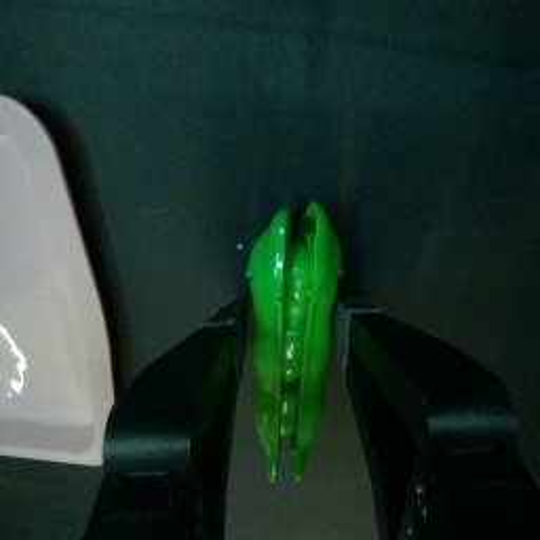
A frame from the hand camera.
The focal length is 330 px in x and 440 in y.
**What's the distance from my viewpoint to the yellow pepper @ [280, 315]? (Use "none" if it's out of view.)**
none

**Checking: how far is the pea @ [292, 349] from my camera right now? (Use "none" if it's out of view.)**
124 mm.

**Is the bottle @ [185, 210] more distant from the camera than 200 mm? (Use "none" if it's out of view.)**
none

